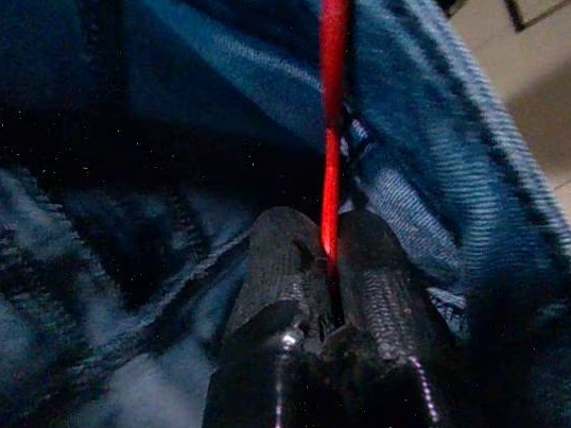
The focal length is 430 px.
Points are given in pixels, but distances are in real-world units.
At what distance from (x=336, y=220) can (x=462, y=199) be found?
0.078 ft

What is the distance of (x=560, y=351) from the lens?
6.6cm

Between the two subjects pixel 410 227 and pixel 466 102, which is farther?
pixel 410 227

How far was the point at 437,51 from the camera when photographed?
0.062 m

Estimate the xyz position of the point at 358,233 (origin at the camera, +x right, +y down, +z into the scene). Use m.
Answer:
(0.013, 0.003, 0.078)

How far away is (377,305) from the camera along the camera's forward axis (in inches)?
2.54

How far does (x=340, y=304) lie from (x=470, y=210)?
27 mm

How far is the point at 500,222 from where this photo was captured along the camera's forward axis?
0.066 metres

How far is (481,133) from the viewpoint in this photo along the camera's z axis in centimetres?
6.3

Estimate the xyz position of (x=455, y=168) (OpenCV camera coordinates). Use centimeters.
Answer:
(2.8, -0.8, 7.0)

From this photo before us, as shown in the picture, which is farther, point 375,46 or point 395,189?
point 395,189

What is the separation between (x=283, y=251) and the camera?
7.4 cm

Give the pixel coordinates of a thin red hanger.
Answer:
(330, 76)

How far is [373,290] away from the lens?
0.067m

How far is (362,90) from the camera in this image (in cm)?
8.1
